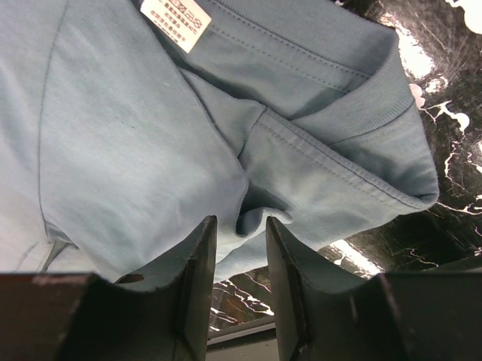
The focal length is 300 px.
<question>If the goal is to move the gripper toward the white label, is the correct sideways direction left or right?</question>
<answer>left</answer>
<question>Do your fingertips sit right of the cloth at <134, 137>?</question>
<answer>yes</answer>
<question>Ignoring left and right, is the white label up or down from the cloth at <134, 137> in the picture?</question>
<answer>up</answer>
